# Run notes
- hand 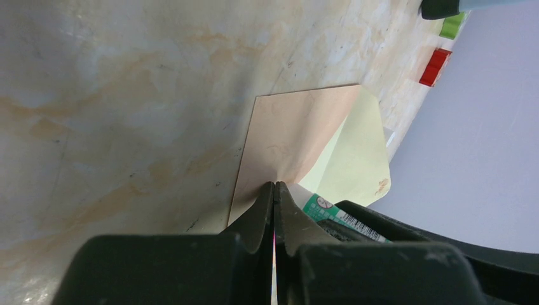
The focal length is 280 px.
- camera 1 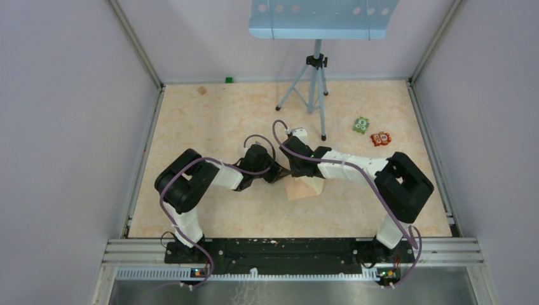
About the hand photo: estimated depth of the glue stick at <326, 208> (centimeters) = 15.7
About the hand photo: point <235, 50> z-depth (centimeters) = 8.4
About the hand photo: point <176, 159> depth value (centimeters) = 8.6
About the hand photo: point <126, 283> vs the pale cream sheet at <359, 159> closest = point <126, 283>
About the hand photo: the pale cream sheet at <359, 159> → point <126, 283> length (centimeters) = 21.0
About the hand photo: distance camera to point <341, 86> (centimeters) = 16.7
